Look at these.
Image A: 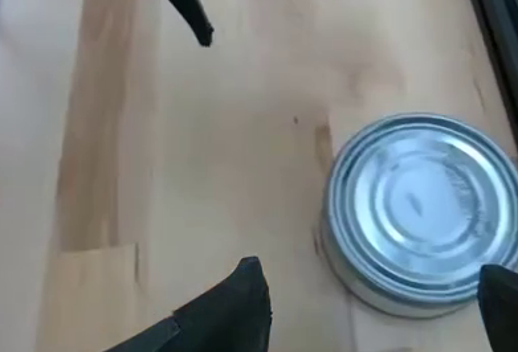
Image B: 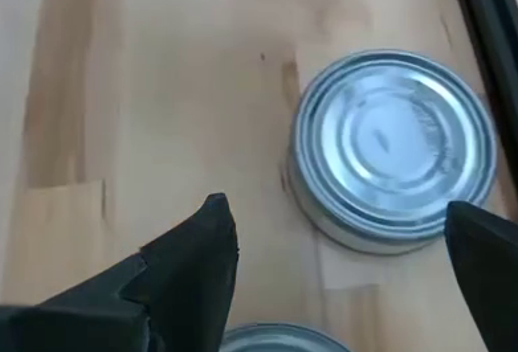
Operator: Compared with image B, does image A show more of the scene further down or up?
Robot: up
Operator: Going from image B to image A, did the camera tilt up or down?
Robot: up
